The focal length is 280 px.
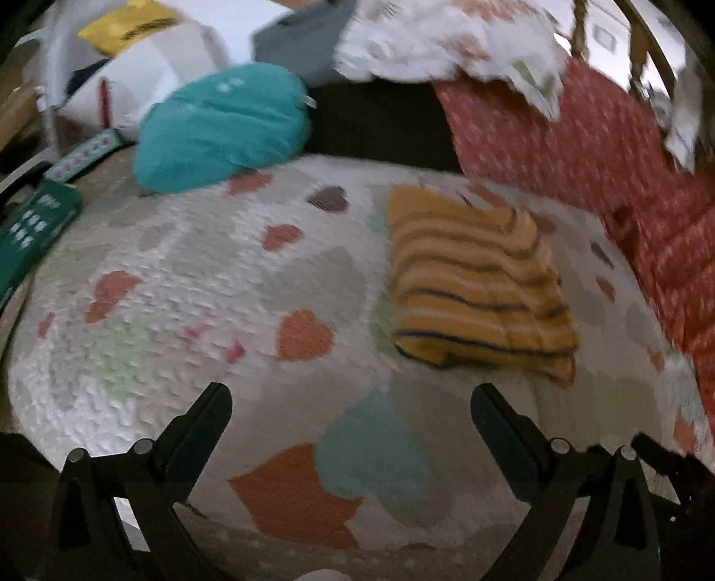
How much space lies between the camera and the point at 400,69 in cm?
38.7

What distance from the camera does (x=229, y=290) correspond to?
0.296m

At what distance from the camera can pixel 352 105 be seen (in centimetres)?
51.8

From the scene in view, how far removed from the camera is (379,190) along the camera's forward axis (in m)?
0.474

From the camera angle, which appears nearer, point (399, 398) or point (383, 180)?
point (399, 398)

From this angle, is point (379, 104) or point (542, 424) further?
point (379, 104)

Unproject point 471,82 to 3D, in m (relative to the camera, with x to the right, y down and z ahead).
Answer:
(0.234, -0.429, 0.432)

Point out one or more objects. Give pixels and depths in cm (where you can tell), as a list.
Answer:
- green box (22, 250)
- teal cushion (225, 126): 40.3 cm

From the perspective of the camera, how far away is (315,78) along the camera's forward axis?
0.492 metres

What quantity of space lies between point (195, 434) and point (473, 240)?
29.4cm

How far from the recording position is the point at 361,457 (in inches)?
7.31

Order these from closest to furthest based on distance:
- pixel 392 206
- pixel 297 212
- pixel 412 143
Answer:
1. pixel 392 206
2. pixel 297 212
3. pixel 412 143

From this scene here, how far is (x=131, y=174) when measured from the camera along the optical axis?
450 mm

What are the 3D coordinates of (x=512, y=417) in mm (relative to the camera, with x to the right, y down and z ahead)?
(51, 41, 76)

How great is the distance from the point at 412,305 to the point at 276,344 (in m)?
0.127

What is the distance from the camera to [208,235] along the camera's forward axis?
14.35 inches

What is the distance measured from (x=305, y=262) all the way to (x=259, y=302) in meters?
0.079

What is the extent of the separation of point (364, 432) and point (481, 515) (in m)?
0.121
